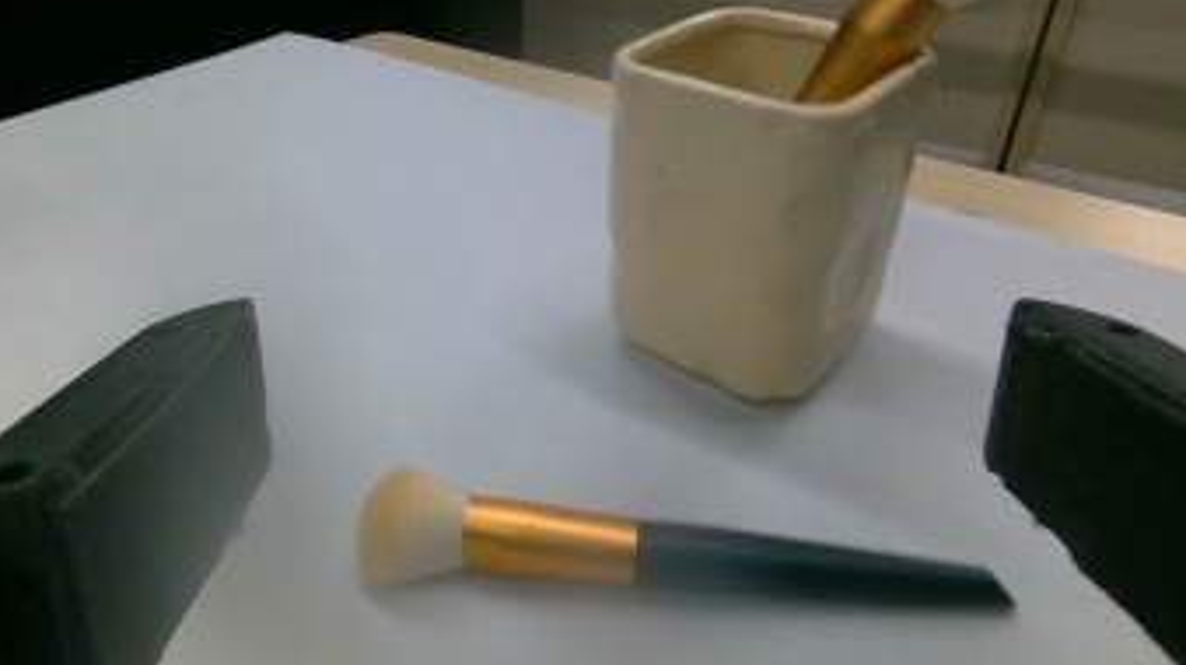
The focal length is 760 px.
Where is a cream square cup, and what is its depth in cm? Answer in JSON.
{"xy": [757, 180], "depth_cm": 21.2}
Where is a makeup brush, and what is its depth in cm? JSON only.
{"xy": [439, 530], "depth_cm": 19.9}
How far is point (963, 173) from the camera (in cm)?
44.5
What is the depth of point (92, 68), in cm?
103.0
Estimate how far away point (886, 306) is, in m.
0.304
